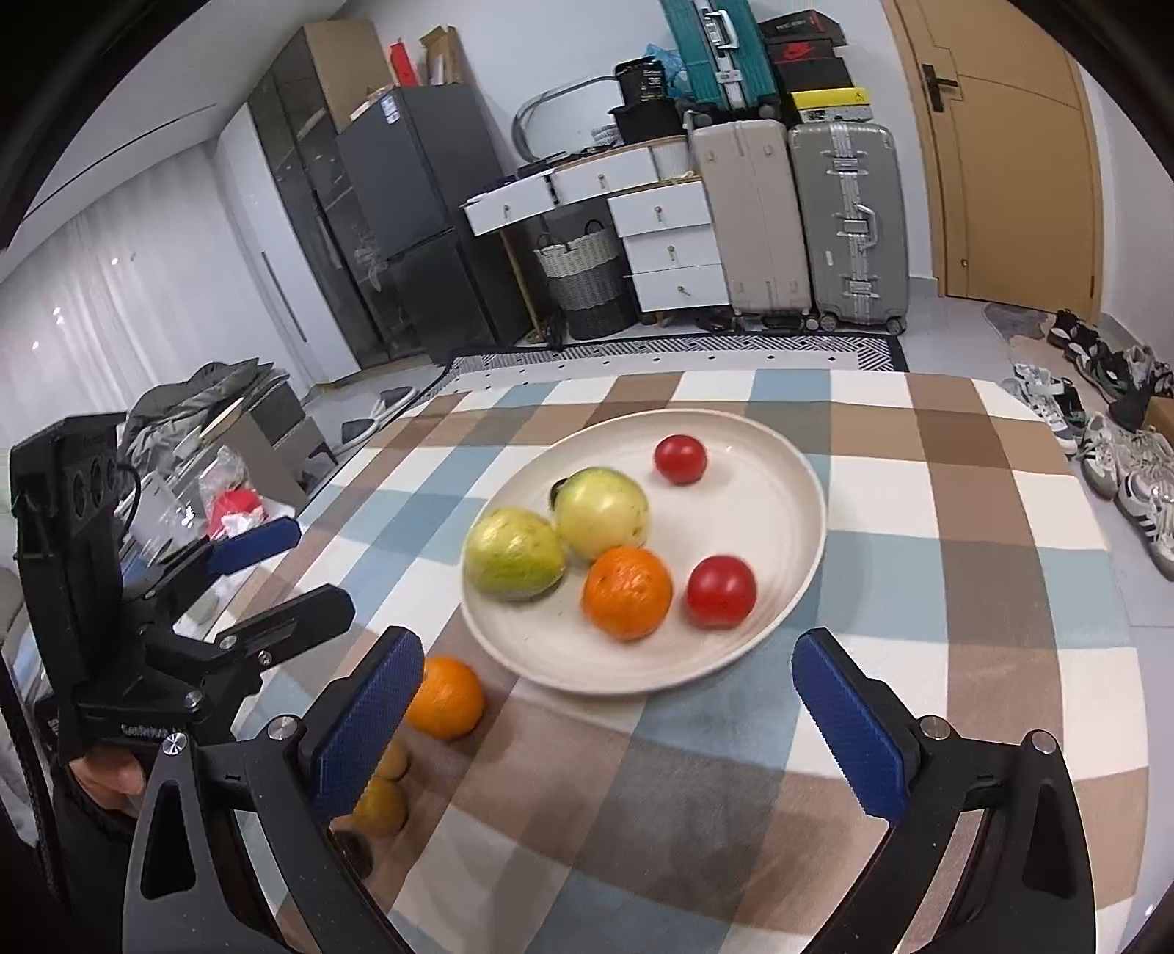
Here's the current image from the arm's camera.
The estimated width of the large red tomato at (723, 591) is 3.0 cm.
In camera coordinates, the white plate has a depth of 23.8 cm.
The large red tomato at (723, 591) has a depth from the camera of 18.0 cm.
